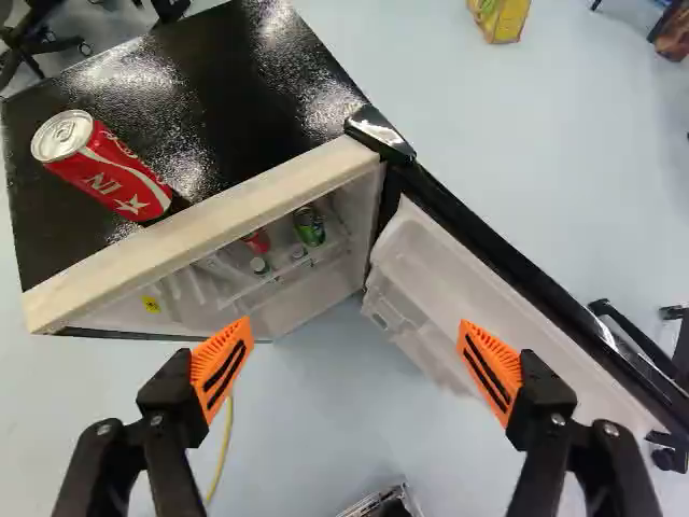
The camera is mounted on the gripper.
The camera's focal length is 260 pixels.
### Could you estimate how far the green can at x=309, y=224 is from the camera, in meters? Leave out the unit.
0.617

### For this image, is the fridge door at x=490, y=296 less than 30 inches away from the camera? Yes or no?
yes

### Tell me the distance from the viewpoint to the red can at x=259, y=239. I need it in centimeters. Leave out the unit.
65.9

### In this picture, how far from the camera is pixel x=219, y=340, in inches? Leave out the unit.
5.8

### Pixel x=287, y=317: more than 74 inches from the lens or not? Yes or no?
no

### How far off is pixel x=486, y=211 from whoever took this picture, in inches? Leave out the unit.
47.8

